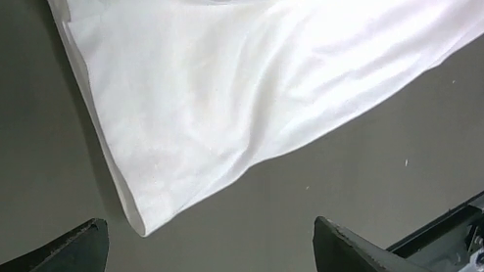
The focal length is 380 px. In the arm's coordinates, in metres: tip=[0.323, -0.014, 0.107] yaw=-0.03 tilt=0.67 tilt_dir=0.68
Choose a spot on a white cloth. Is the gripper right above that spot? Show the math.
White cloth: at (217, 72)
Spot straight below the gripper: (137, 161)
Offset right in the picture ≈ 0.054 m
Offset up in the picture ≈ 0.042 m
Picture right, in the arm's axes = (cos(yaw), sin(yaw)) = (cos(-0.03), sin(-0.03)) = (1.000, -0.030)
Picture up, in the arm's axes = (-sin(yaw), cos(yaw)) = (0.030, 1.000)
Move = offset right · picture right + offset up · picture up = 0.054 · (1.000, -0.030) + 0.042 · (0.030, 1.000) = (0.055, 0.040) m
Target = tip + move = (0.323, -0.014) + (0.055, 0.040) = (0.378, 0.026) m
Distance to move = √(0.055² + 0.040²) = 0.068 m
Lined up (within 0.02 m)? 0.068 ≥ 0.02, so no
